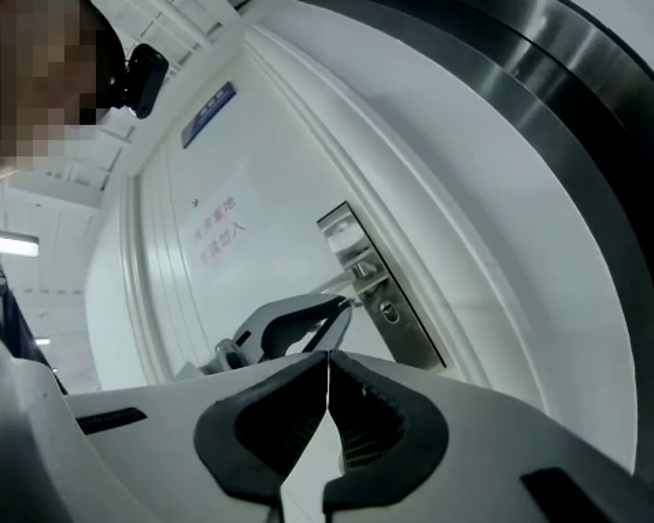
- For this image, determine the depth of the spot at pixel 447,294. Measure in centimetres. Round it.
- About 27 cm
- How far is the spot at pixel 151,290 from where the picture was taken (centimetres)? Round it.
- About 61 cm
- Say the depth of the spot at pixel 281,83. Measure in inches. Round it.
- About 17 in
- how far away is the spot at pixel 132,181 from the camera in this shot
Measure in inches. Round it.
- About 30 in
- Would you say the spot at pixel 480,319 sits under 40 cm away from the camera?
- Yep
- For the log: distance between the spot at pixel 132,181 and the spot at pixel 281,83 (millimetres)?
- About 912 mm
